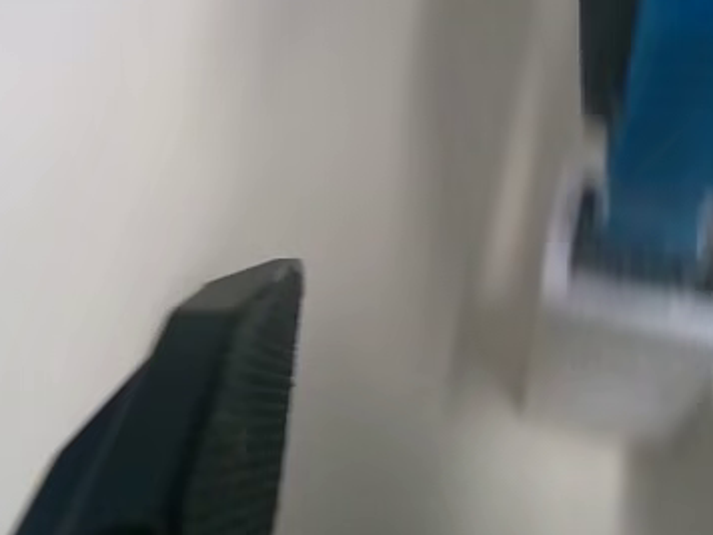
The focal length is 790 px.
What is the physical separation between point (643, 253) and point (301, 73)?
0.242 ft

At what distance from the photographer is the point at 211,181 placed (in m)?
0.123

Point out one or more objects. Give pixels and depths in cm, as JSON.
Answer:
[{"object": "white coupler", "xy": [639, 311], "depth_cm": 7.5}]

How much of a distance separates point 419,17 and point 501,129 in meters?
0.027

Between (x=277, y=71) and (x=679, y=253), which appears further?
(x=277, y=71)

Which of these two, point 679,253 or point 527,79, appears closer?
point 679,253

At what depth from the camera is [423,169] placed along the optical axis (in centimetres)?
12.1

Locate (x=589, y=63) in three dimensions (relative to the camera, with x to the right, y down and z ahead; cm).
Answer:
(2.1, -1.8, 6.7)

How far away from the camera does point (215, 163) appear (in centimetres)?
12.4

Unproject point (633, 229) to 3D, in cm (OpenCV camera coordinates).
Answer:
(2.6, -0.4, 7.2)

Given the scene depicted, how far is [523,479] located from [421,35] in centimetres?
7.5

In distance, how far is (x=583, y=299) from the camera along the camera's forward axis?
77 millimetres

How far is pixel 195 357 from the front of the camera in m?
0.074

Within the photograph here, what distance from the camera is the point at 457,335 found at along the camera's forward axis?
0.355 ft

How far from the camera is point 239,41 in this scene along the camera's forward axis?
13.5 cm

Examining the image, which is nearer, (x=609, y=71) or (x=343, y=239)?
(x=609, y=71)

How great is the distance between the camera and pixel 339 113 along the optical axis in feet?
0.417

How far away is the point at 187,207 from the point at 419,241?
0.035 meters
